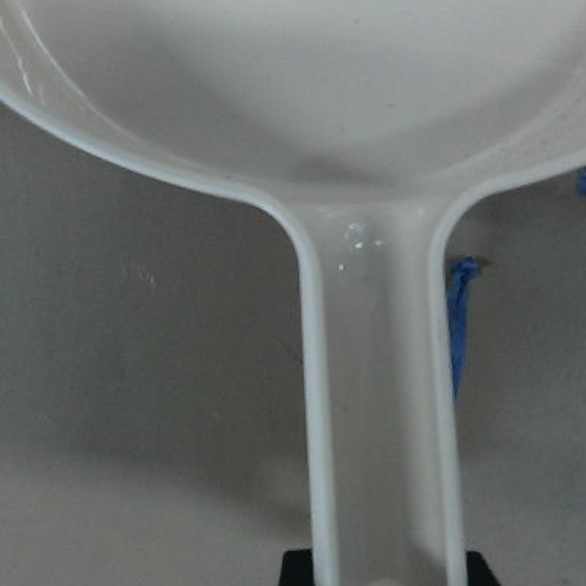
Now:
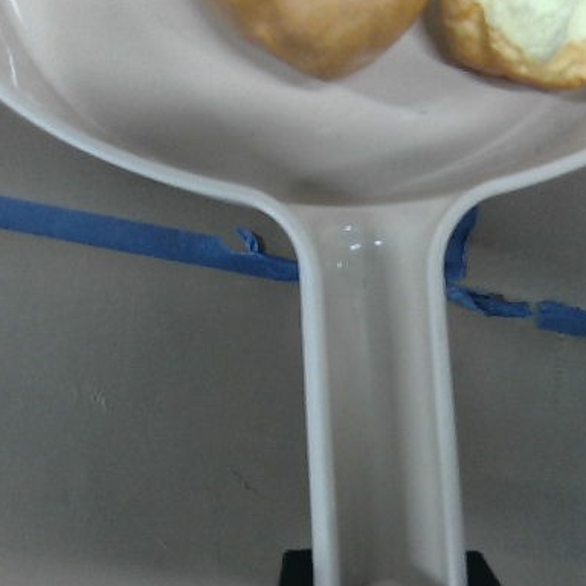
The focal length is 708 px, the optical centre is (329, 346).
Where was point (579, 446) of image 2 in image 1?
out of view
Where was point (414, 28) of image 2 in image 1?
out of view
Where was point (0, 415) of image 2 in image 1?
[52, 295]
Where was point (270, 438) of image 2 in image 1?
hidden
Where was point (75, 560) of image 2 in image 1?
[133, 432]
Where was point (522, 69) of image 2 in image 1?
out of view
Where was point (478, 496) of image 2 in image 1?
[519, 362]
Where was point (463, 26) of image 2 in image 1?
out of view
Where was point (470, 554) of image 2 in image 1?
on the gripper
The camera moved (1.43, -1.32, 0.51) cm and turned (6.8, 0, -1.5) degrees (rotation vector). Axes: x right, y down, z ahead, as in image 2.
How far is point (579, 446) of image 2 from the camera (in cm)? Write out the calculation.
Match in image 1: out of view, so can't triangulate
Depth ≈ 22.3 cm
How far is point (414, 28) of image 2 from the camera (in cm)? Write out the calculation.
Match in image 1: out of view, so can't triangulate
Depth ≈ 20.8 cm
